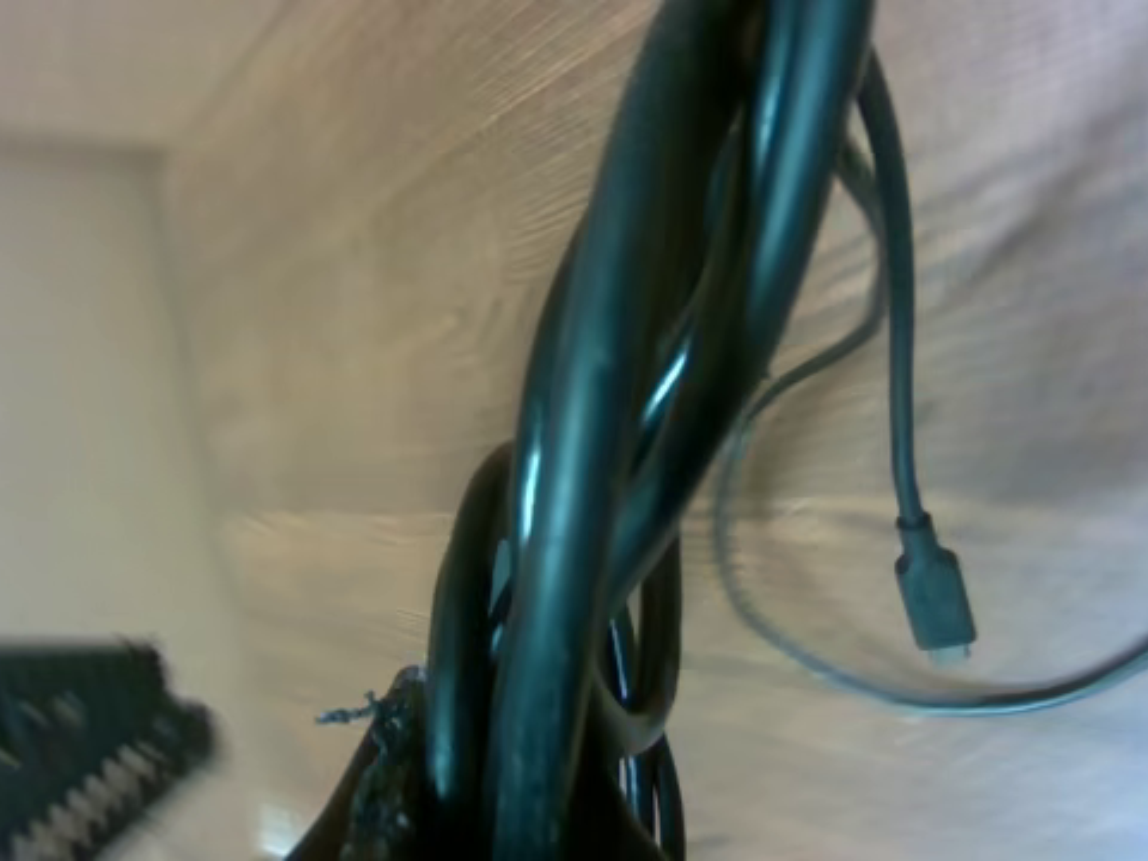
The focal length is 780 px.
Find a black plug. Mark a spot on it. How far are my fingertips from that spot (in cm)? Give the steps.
Where the fingertips would meet: at (504, 712), depth ~ 9.5 cm
Black plug: at (929, 575), depth ~ 27.5 cm
Ahead = object depth - fingertip depth = 27.5 - 9.5 = 18.0 cm
Right of the fingertips ~ 15.1 cm
Down from the fingertips ~ 1.8 cm
Straight-line distance = sqrt(ahead**2 + right**2 + down**2) = sqrt(18.0**2 + 15.1**2 + 1.8**2) = 23.6 cm
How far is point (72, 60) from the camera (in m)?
0.606
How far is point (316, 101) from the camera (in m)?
0.541
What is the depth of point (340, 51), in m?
0.507
